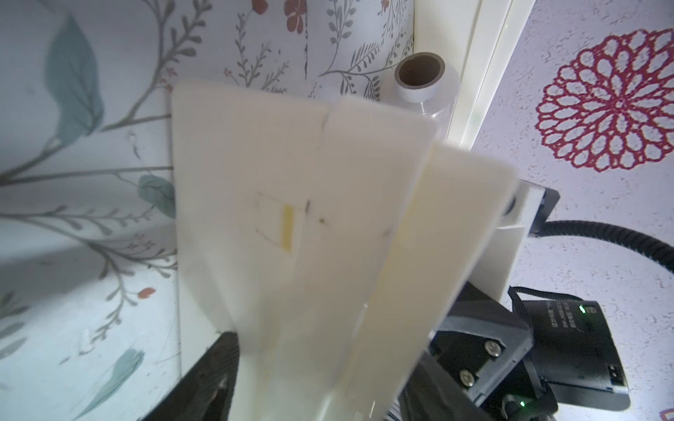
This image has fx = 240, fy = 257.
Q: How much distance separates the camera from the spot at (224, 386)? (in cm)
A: 7.5 cm
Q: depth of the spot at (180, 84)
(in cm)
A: 8.1 cm
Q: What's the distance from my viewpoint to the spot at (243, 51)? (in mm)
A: 98 mm
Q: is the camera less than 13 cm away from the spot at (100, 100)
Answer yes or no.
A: yes
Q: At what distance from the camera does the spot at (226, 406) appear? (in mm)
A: 79 mm
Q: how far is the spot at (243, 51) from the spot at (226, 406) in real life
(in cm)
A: 12.5 cm
